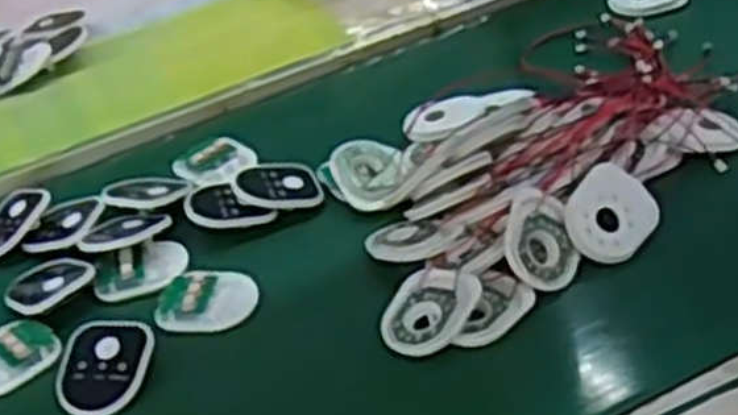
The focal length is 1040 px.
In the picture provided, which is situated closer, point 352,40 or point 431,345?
point 431,345

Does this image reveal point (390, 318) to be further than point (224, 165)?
No

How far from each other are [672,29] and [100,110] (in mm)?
443

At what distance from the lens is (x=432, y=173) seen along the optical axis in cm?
65.8

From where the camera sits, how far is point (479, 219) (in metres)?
0.62

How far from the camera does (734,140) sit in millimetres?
649

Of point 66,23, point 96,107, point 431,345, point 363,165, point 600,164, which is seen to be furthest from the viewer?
point 66,23

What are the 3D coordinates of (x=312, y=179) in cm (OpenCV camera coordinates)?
(-3.7, -1.8, 69.5)

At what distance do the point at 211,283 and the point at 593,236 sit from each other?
225mm

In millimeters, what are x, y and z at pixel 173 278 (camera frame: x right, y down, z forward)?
(-120, 44, 641)

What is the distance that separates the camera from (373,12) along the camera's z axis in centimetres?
85.8

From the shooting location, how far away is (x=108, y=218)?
0.68 meters

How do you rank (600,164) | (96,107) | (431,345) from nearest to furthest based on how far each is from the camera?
1. (431,345)
2. (600,164)
3. (96,107)

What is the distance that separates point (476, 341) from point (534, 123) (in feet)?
0.56

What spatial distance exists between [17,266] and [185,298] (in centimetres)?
13.9

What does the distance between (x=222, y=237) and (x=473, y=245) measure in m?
0.16

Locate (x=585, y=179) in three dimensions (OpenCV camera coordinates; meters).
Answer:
(0.126, -0.016, 0.609)

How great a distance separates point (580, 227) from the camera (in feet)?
1.94

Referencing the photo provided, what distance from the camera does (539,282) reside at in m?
0.58

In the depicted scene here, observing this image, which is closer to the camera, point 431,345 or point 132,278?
point 431,345

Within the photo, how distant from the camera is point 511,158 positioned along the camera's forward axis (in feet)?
2.14

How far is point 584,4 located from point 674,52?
14.7cm

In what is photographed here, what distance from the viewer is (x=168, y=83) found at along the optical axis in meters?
0.81
